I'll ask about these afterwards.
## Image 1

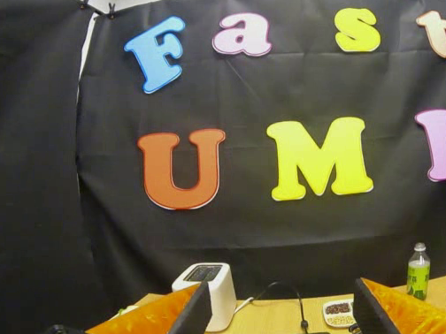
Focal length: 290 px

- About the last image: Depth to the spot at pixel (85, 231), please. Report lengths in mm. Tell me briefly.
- I'd estimate 921 millimetres.
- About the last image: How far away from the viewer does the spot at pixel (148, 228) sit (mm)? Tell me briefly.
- Looks like 949 millimetres.
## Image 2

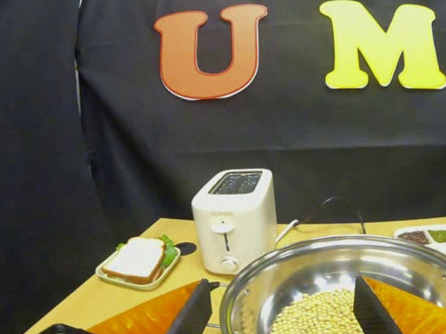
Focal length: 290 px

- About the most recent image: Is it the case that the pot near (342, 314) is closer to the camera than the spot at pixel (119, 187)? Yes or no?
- yes
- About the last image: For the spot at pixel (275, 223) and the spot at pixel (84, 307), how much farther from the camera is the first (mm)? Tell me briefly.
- Around 178 millimetres, I think.
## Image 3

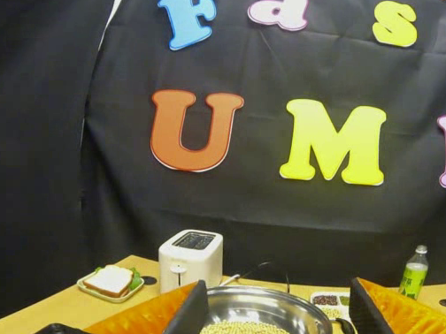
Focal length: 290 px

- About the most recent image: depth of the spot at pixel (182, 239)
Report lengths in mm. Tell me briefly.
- Depth: 689 millimetres.
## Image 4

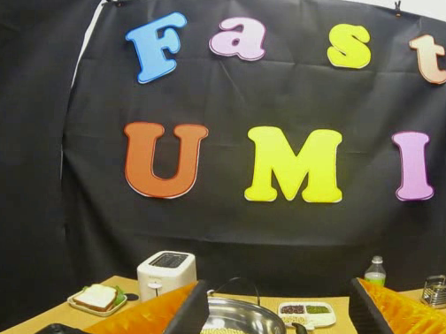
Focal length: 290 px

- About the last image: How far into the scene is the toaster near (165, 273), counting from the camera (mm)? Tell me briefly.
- Approximately 637 millimetres.
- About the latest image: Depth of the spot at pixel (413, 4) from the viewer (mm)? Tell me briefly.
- 966 millimetres.
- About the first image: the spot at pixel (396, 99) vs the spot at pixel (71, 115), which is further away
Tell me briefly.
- The farther one is the spot at pixel (71, 115).
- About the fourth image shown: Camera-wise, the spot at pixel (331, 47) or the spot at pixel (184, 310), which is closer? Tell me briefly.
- The spot at pixel (184, 310) is the nearer one.
